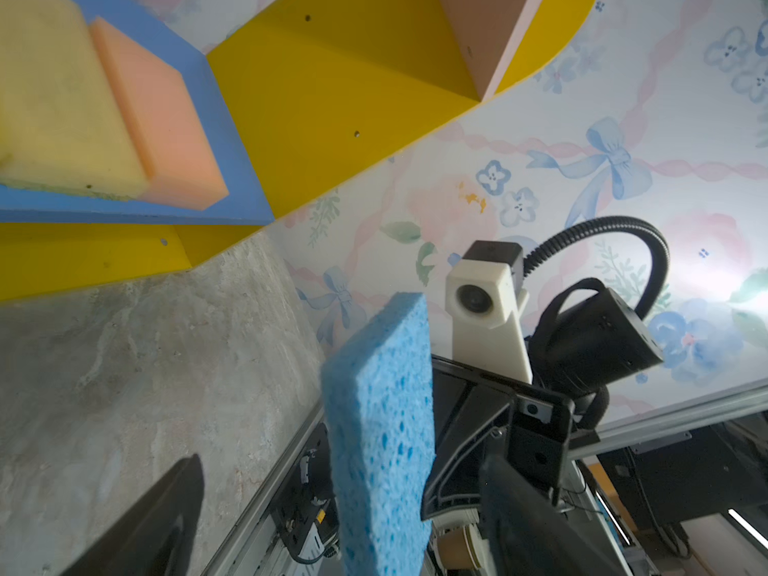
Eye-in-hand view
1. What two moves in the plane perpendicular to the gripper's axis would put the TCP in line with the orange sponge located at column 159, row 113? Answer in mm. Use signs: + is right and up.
(-117, 77)
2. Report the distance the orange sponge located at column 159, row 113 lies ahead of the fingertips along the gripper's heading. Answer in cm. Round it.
19
